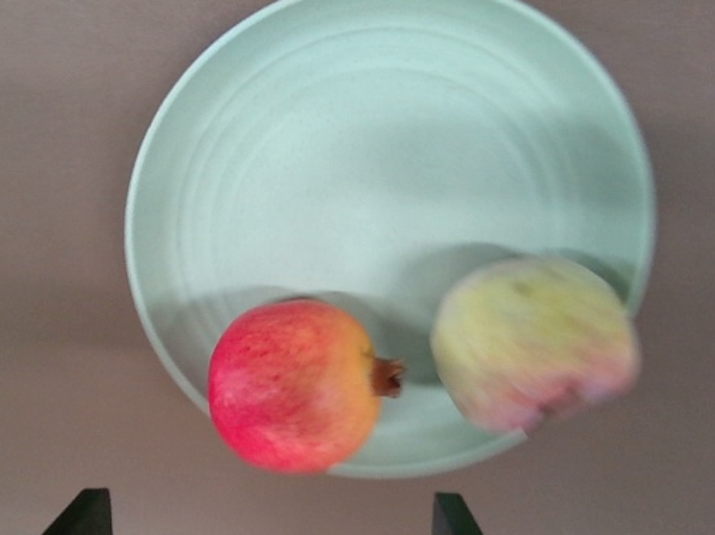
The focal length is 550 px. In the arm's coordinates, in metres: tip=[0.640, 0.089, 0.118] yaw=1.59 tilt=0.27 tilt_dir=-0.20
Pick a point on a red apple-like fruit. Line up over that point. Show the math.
Red apple-like fruit: at (291, 403)
Going straight down, the gripper lands at: (293, 399)
Offset right in the picture ≈ -0.001 m
Offset up in the picture ≈ -0.001 m
Picture right, in the arm's axes = (cos(yaw), sin(yaw)) = (cos(1.59), sin(1.59)) = (-0.019, 1.000)
Picture up, in the arm's axes = (-sin(yaw), cos(yaw)) = (-1.000, -0.019)
Move = offset right * picture right + offset up * picture up = -0.001 * (-0.019, 1.000) + (-0.001) * (-1.000, -0.019) = (0.001, -0.001) m
Target = tip + move = (0.640, 0.089) + (0.001, -0.001) = (0.641, 0.088) m
Length of the move = sqrt(0.001^2 + (-0.001)^2) = 0.001 m
Lined up before the move (within 0.02 m)? 0.001 < 0.02, so yes
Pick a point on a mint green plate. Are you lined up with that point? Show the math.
Mint green plate: at (387, 134)
Going straight down, the gripper lands at: (293, 399)
Offset right in the picture ≈ 0.037 m
Offset up in the picture ≈ 0.097 m
Picture right, in the arm's axes = (cos(yaw), sin(yaw)) = (cos(1.59), sin(1.59)) = (-0.019, 1.000)
Picture up, in the arm's axes = (-sin(yaw), cos(yaw)) = (-1.000, -0.019)
Move = offset right * picture right + offset up * picture up = 0.037 * (-0.019, 1.000) + 0.097 * (-1.000, -0.019) = (-0.098, 0.035) m
Target = tip + move = (0.640, 0.089) + (-0.098, 0.035) = (0.542, 0.124) m
Length of the move = sqrt((-0.098)^2 + 0.035^2) = 0.104 m
Lined up (within 0.02 m)? 0.104 >= 0.02, so no
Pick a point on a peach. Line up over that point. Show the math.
Peach: at (536, 345)
Going straight down, the gripper lands at: (293, 399)
Offset right in the picture ≈ 0.092 m
Offset up in the picture ≈ 0.026 m
Picture right, in the arm's axes = (cos(yaw), sin(yaw)) = (cos(1.59), sin(1.59)) = (-0.019, 1.000)
Picture up, in the arm's axes = (-sin(yaw), cos(yaw)) = (-1.000, -0.019)
Move = offset right * picture right + offset up * picture up = 0.092 * (-0.019, 1.000) + 0.026 * (-1.000, -0.019) = (-0.028, 0.092) m
Target = tip + move = (0.640, 0.089) + (-0.028, 0.092) = (0.612, 0.181) m
Length of the move = sqrt((-0.028)^2 + 0.092^2) = 0.096 m
Lined up before the move (within 0.02 m)? 0.096 >= 0.02, so no
